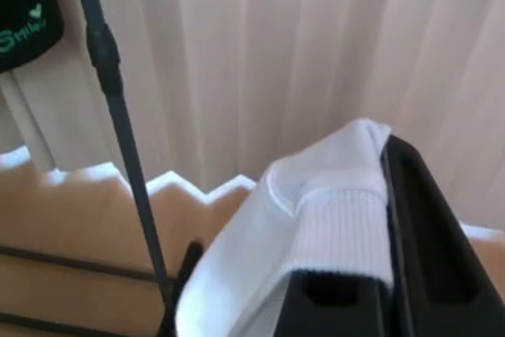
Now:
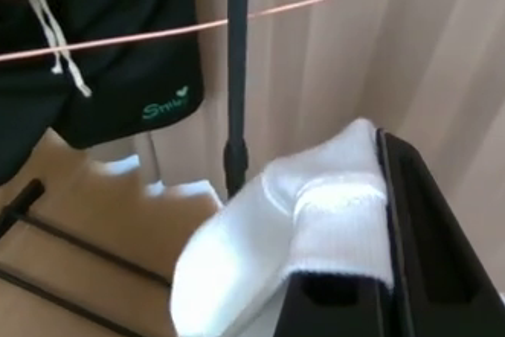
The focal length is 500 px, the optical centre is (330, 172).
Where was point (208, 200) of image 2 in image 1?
[117, 183]
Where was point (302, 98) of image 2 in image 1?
[186, 25]
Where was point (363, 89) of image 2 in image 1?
[247, 3]
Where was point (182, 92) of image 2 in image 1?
[36, 12]
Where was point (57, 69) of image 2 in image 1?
out of view
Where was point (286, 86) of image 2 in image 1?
[166, 16]
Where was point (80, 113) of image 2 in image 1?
out of view
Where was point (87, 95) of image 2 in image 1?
out of view
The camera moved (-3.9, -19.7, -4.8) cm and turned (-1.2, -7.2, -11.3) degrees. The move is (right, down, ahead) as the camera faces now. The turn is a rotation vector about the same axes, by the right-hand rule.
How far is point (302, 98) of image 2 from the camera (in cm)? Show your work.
In image 1: (186, 25)
Lens distortion: small
Without the rotation = (186, 25) rotated by (1.2, 7.2, 11.3) degrees = (283, -2)
Shift in y = -2 - 98 = -100 px
Pixels from centre = -2 - 172 = -174 px
Depth = (focal length * move down - pixels from centre * move ahead) / shift = (500 * (-19.7) - (-174) * (-4.8)) / (-100) = (-9850 - 835.2) / (-100) = -10685.2 / (-100) = 106.9 cm
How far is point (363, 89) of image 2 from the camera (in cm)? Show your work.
In image 1: (247, 3)
Lens distortion: small
Without the rotation = (247, 3) rotated by (1.2, 7.2, 11.3) degrees = (345, -14)
Shift in y = -14 - 89 = -103 px
Pixels from centre = -14 - 172 = -186 px
Depth = (focal length * move down - pixels from centre * move ahead) / shift = (500 * (-19.7) - (-186) * (-4.8)) / (-103) = (-9850 - 892.8) / (-103) = -10742.8 / (-103) = 104.3 cm
